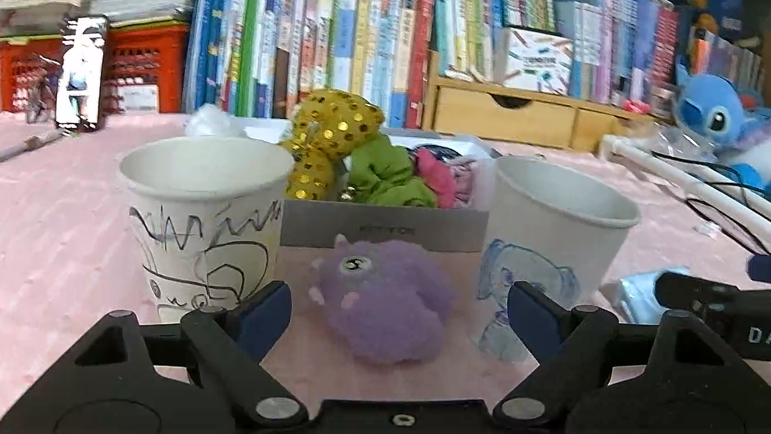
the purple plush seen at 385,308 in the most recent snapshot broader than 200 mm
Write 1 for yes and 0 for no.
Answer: 0
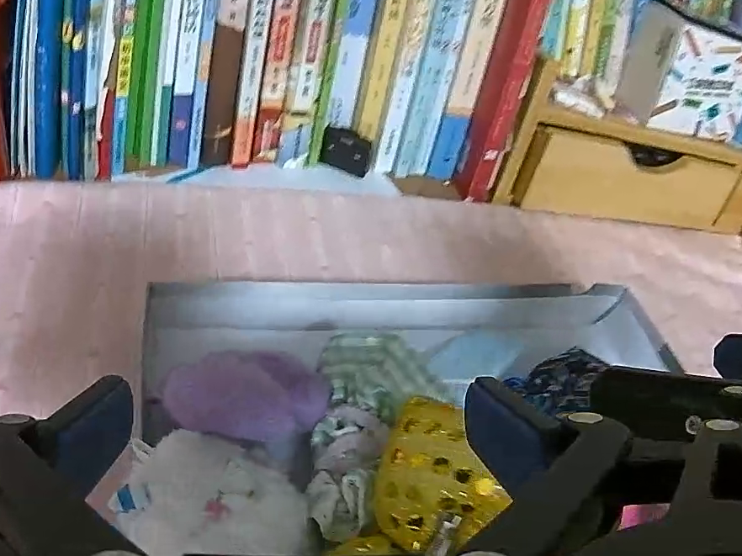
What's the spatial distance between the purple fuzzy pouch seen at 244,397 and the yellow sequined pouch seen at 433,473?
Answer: 76 mm
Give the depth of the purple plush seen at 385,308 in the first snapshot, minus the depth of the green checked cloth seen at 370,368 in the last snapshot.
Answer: -73 mm
